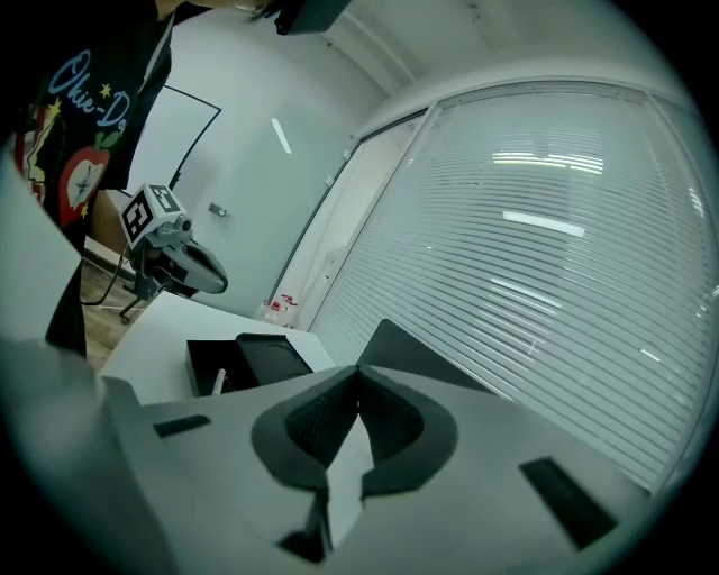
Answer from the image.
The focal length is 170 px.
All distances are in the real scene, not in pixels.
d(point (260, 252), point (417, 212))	1.4 metres
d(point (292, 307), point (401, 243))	1.5 metres
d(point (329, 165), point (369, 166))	0.7 metres
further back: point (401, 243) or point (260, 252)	point (260, 252)
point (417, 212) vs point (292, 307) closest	point (417, 212)
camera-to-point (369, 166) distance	1.8 metres
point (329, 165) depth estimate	1.4 metres
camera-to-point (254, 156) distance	1.2 metres
